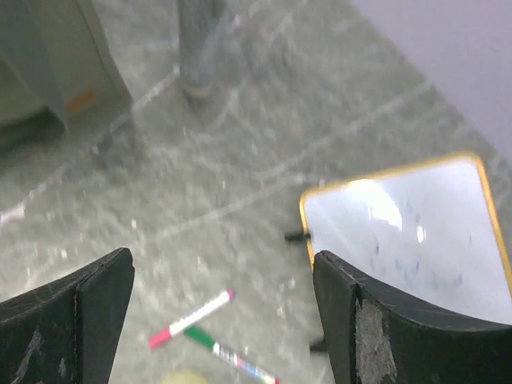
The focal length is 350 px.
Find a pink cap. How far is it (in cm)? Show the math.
Location: (163, 336)
Edges: (150, 344), (169, 332)
Size in pixels = sqrt((169 - 150)^2 + (344 - 332)^2) = 22 px
Actual size ≈ 2.8 cm
Depth = focal length * actual size / size in pixels = 350 * 2.8 / 22 = 44.5 cm
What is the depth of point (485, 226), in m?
0.381
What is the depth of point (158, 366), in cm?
44.4
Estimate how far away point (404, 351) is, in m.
0.073
